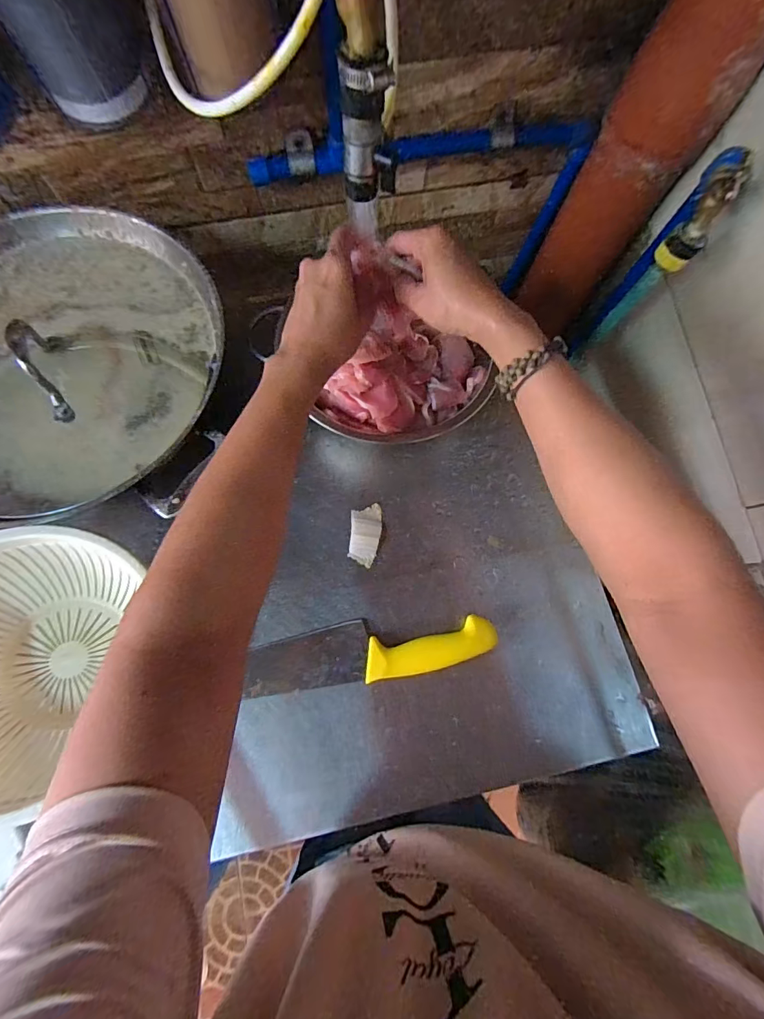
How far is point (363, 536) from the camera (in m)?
0.458
